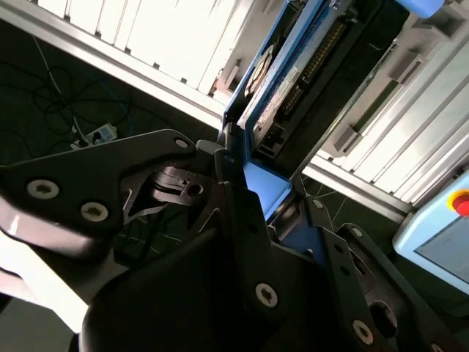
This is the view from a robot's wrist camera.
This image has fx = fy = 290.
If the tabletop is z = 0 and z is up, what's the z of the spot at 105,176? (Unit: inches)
12.9 inches

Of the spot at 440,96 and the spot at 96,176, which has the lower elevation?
The spot at 440,96

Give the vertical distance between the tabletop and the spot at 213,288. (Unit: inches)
13.7 inches

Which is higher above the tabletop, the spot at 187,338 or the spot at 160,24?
The spot at 187,338

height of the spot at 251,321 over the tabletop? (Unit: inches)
14.0 inches

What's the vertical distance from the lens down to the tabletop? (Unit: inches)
15.5 inches

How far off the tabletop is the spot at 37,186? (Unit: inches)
13.4 inches

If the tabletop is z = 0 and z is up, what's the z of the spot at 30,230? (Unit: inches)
13.7 inches

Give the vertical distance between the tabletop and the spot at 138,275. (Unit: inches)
13.8 inches

